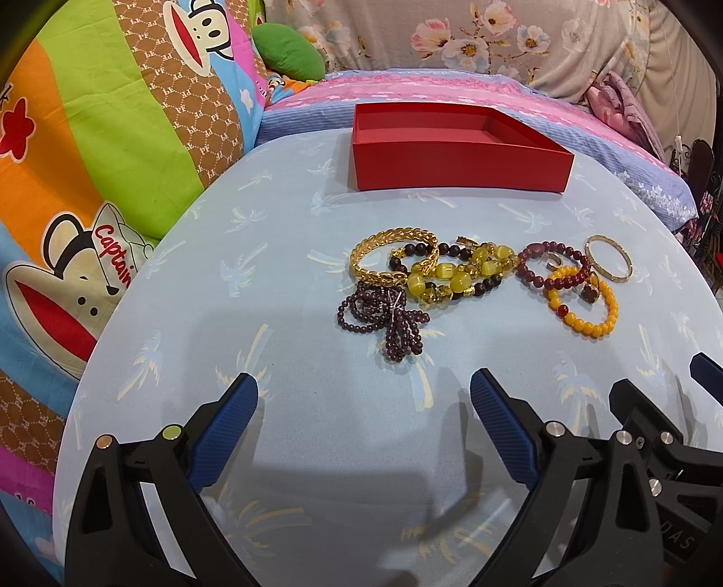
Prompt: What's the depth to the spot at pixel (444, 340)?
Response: ~14.4 centimeters

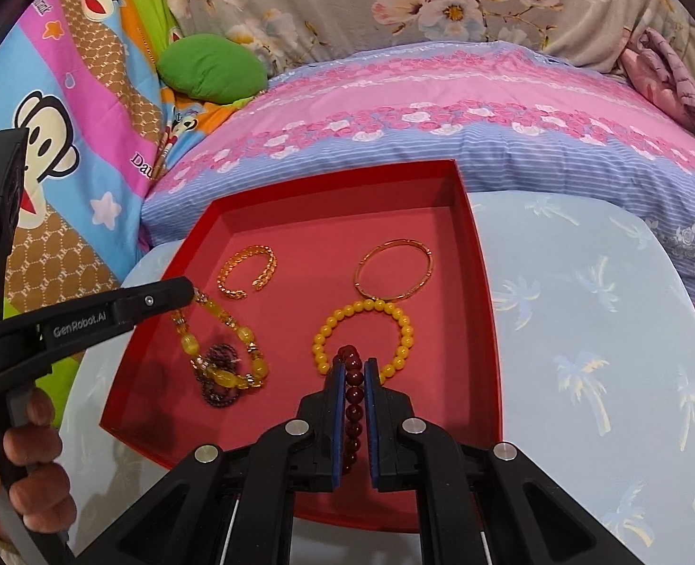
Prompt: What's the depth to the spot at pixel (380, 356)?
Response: ~17.5 centimeters

